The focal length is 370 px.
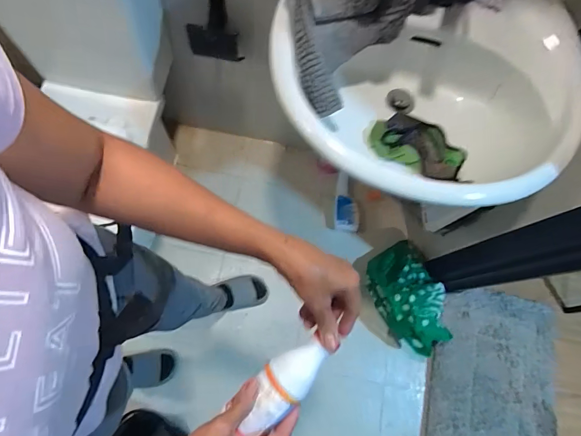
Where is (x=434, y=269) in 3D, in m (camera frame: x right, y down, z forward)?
(0.439, 0.158, 1.161)

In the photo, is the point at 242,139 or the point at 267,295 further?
the point at 242,139

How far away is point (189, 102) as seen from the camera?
3.816 feet

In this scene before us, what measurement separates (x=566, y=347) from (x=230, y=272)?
1.165m

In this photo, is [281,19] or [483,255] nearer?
[281,19]

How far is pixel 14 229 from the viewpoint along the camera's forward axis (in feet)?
0.596

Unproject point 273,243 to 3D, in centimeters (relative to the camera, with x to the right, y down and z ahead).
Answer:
(-1.7, 2.4, 35.0)

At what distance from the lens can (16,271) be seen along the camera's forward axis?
181mm

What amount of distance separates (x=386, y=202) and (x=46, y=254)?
4.206 ft

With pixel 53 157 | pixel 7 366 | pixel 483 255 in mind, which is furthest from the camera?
pixel 483 255

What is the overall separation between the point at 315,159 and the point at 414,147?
67.8 cm

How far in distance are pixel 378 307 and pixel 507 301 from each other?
0.431m

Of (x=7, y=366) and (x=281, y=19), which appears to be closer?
(x=7, y=366)

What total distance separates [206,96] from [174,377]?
863 mm

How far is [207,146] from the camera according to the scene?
4.616 feet

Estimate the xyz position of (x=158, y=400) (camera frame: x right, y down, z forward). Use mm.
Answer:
(-394, 544, 1089)

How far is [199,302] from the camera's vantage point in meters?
0.795

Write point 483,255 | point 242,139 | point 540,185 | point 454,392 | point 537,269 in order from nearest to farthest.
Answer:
point 540,185 < point 537,269 < point 483,255 < point 454,392 < point 242,139

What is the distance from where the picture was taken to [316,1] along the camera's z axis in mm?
606

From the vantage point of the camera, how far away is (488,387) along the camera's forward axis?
119.7 cm

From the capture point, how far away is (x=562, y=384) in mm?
1265

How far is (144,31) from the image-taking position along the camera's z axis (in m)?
0.924

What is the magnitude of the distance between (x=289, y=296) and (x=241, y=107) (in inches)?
24.66
